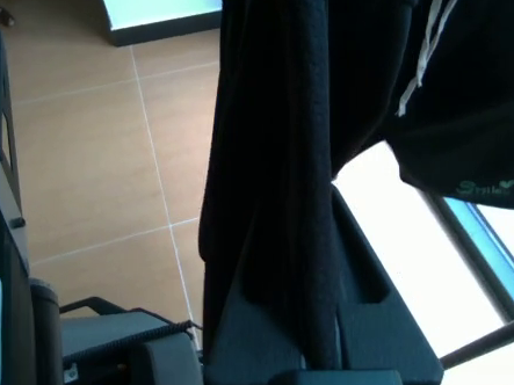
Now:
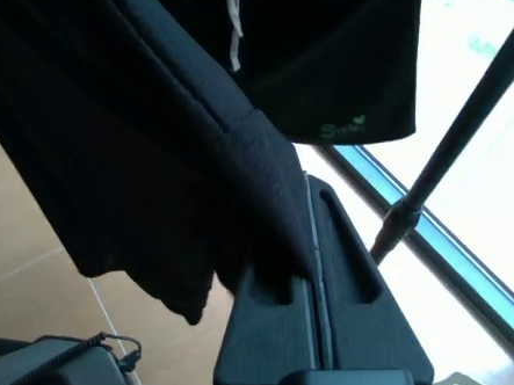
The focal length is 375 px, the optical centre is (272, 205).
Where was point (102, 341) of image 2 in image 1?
[188, 329]
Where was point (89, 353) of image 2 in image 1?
[175, 336]
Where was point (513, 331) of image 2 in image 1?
out of view
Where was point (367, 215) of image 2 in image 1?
[461, 271]
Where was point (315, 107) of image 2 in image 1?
[462, 163]
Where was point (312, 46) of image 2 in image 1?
[486, 108]
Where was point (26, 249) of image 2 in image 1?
[132, 222]
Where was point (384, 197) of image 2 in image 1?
[485, 258]
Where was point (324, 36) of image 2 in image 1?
[503, 101]
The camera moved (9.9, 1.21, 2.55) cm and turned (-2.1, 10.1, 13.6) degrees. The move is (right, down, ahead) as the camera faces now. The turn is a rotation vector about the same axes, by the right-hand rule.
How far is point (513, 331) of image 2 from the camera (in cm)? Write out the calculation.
Match in image 1: out of view, so can't triangulate
Estimated depth ≈ 110.1 cm
